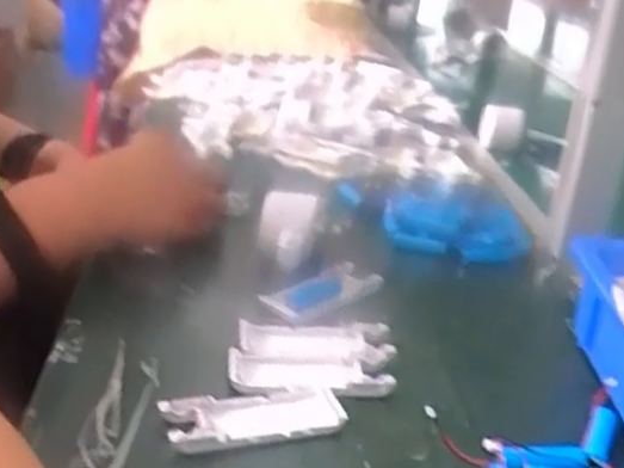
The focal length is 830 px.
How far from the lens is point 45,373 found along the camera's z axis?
0.588 metres

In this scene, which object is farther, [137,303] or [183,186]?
[183,186]

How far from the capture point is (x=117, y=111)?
6.714 feet

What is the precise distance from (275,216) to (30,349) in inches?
8.52

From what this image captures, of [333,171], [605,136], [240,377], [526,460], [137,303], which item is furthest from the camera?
[605,136]

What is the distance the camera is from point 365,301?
0.641m

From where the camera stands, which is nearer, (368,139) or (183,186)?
(183,186)

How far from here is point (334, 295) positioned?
647 mm

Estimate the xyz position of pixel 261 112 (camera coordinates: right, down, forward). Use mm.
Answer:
(-66, -159, 1095)

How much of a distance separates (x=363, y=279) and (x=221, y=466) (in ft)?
0.757

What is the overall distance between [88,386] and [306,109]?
0.610 m

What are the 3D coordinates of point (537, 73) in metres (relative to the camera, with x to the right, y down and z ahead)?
(0.482, -0.343, 1.759)

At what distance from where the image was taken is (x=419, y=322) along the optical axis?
612 mm

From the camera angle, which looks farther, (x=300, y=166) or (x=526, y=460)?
(x=300, y=166)

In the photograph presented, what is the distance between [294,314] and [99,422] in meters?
0.172

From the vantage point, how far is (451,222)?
30.51 inches

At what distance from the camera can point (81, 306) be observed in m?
0.607

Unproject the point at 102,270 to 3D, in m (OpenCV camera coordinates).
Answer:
(-0.164, 0.029, 0.661)

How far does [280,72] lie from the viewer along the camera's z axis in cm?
128.0

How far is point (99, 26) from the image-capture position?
2.125 m

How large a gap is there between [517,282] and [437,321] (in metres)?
0.119

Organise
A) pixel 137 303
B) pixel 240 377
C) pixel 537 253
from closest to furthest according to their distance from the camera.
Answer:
1. pixel 240 377
2. pixel 137 303
3. pixel 537 253

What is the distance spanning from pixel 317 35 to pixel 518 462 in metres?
1.067
